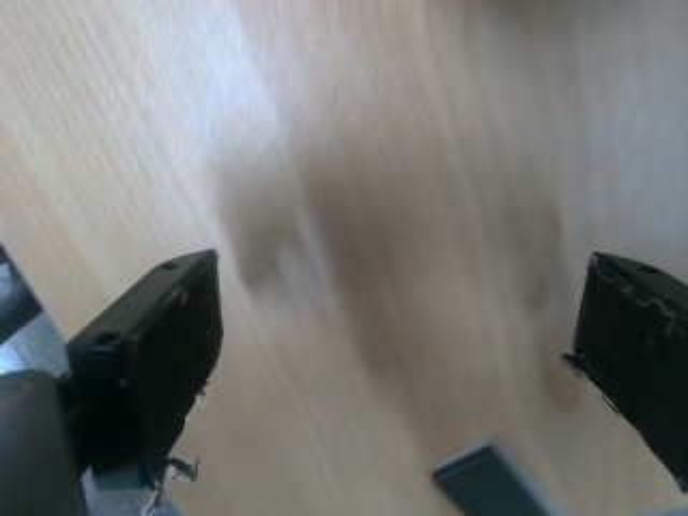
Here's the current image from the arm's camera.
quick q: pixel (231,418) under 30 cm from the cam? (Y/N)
Y
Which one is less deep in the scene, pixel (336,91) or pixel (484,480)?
Pixel (336,91) is closest.
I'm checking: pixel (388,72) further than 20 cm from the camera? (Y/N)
N
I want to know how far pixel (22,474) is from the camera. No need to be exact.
5 cm.
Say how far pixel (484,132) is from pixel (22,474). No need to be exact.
That's roughly 10 cm.
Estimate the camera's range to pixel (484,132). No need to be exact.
About 10 cm from the camera.
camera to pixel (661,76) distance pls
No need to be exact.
Looks like 9 cm.
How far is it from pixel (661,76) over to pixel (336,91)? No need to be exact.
My estimate is 7 cm.
